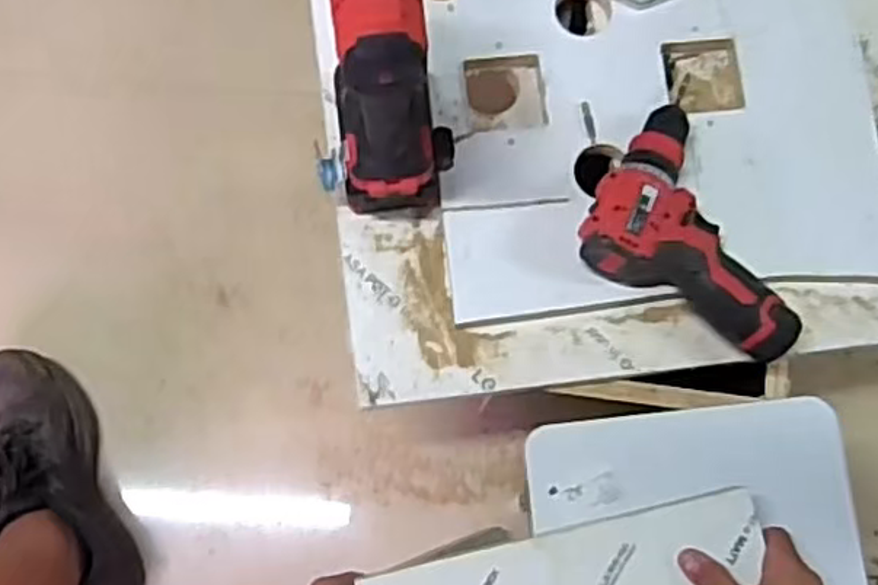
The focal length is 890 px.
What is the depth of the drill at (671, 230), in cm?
72.6
